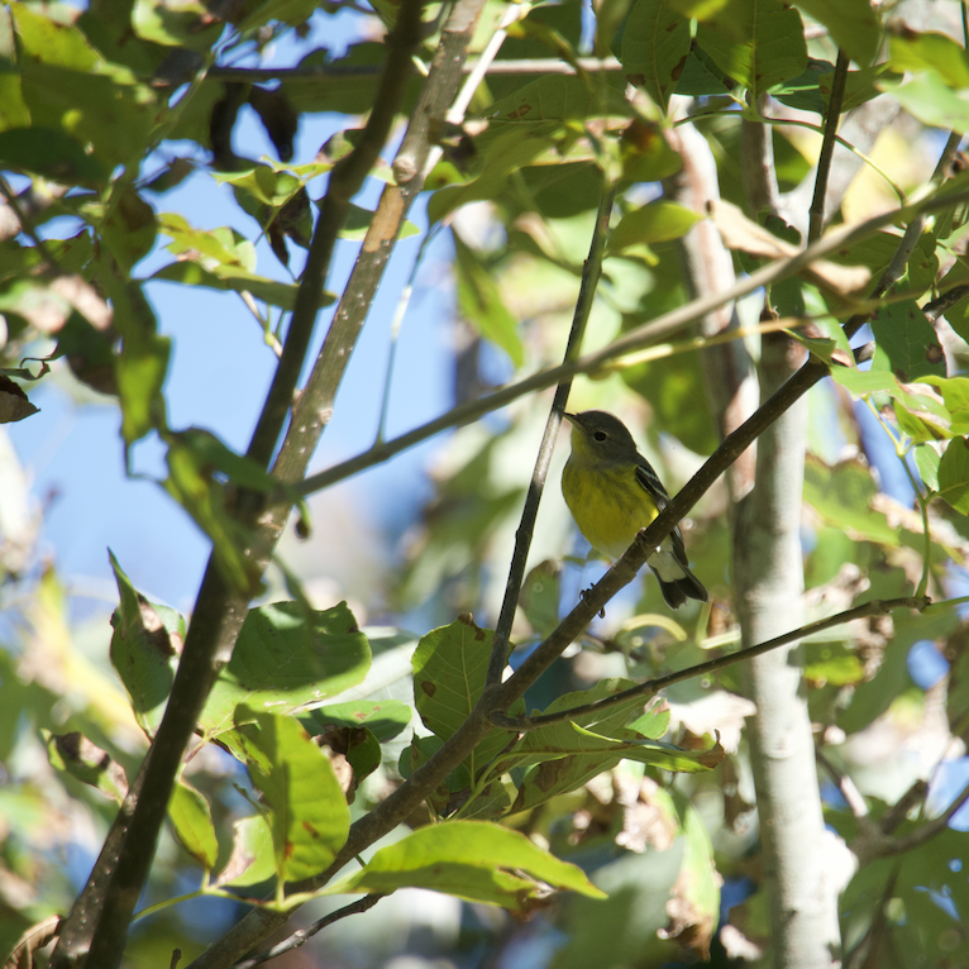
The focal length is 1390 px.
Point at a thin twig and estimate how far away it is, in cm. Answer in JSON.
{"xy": [662, 324], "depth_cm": 64.3}
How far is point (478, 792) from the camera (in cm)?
92.4
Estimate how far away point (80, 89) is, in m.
0.658
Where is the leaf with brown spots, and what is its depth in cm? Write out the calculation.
Location: (294, 792)
Edge pixels: (259, 712), (324, 868)
Apparent size = √((324 - 259)² + (868 - 712)²) = 169 px
Physical size ≈ 8.9 cm
Distance = focal length · physical size / apparent size = 1390 · 8.9 / 169 = 73.2 cm
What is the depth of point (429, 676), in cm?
93.8
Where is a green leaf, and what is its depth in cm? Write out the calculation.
Location: (467, 865)
Edge pixels: (330, 887), (585, 876)
Apparent size = √((585 - 330)² + (887 - 876)²) = 255 px
Physical size ≈ 13.1 cm
Distance = focal length · physical size / apparent size = 1390 · 13.1 / 255 = 71.4 cm
